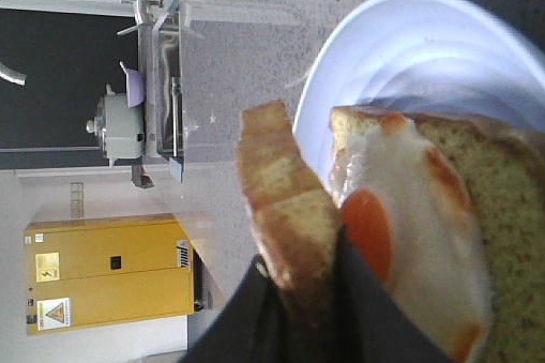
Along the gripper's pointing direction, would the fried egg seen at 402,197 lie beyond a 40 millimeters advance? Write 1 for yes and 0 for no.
1
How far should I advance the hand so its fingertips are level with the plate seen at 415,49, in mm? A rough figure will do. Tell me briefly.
Looks like 120 millimeters.
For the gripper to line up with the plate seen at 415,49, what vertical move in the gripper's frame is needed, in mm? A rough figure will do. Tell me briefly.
I'd say 32 millimeters up.
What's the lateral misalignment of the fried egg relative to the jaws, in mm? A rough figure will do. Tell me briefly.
33 millimeters to the right or so.
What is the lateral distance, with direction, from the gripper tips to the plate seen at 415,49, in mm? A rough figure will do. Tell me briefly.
From here, 45 millimeters to the right.
